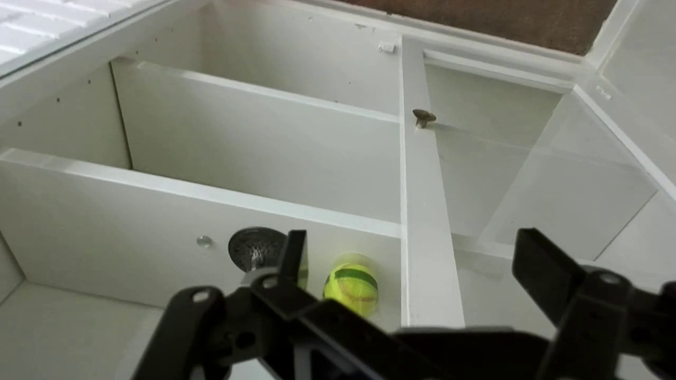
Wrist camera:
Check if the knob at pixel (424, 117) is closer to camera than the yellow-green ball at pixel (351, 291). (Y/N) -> N
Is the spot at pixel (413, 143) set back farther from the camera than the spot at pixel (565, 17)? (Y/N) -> N
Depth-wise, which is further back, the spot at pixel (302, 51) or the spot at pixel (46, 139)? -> The spot at pixel (302, 51)
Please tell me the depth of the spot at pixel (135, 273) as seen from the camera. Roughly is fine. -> 53 centimeters
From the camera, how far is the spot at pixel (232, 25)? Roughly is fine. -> 104 centimeters
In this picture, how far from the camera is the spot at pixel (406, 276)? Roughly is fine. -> 35 centimeters
